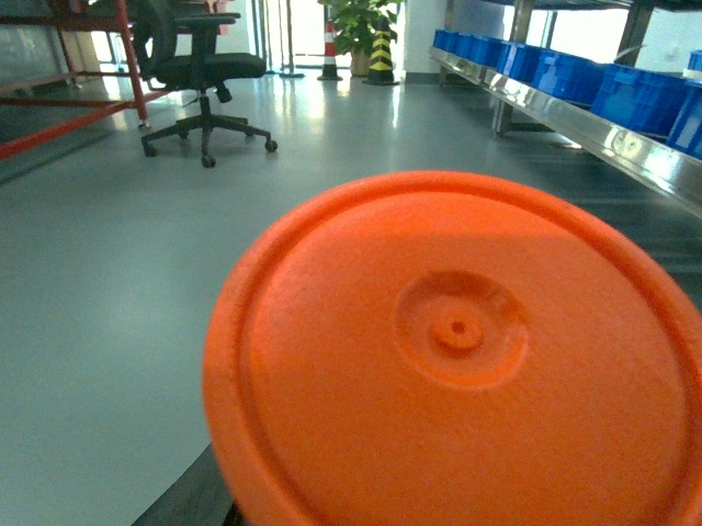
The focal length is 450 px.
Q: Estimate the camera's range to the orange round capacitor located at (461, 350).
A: 72 millimeters
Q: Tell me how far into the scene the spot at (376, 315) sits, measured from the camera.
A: 76 millimeters
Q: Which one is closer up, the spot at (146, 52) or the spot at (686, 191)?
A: the spot at (686, 191)
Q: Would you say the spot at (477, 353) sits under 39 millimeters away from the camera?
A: nope
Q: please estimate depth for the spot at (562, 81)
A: 1636 millimeters
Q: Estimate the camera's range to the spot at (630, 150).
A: 1191 millimeters
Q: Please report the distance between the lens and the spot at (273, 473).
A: 67 millimeters
